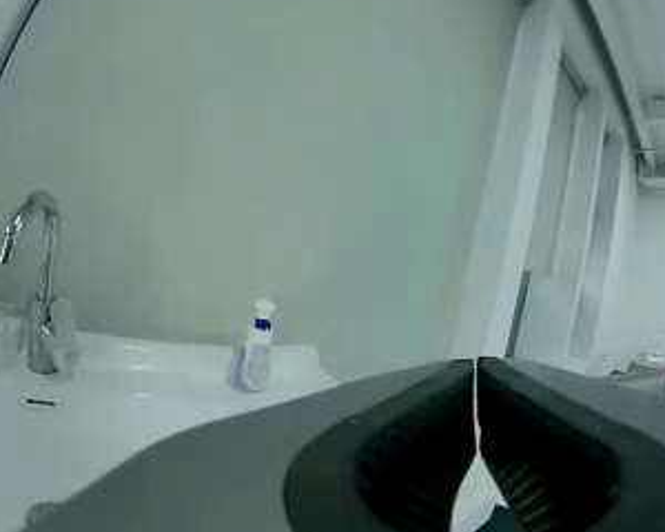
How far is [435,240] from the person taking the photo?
117.3 cm

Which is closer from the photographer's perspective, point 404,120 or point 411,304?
point 404,120

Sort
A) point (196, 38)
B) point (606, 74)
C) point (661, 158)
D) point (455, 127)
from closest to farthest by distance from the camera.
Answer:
point (196, 38), point (455, 127), point (606, 74), point (661, 158)

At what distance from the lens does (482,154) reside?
1225mm

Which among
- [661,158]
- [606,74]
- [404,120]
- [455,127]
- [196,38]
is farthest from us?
[661,158]

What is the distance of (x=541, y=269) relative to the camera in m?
1.78

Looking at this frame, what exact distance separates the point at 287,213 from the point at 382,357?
582 mm

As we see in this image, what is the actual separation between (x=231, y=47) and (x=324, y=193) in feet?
1.38

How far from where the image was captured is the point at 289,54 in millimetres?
755

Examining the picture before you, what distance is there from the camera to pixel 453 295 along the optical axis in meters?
1.30

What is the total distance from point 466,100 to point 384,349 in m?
0.97

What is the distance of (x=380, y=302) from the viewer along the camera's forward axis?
3.575 feet

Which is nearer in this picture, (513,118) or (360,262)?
(360,262)

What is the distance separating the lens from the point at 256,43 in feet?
2.33

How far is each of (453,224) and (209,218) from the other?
84.8 cm

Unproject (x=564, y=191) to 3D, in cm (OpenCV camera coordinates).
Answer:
(149.3, -46.6, 178.9)

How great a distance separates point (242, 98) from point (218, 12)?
0.20 m

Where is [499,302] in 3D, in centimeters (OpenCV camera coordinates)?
(64.5, 16.6, 122.3)

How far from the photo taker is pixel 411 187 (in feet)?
3.48

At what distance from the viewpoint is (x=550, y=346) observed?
6.045ft

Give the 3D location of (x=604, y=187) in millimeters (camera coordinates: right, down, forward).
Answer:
(2310, -639, 2181)

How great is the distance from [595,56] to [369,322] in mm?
2156

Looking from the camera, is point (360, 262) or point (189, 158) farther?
point (360, 262)
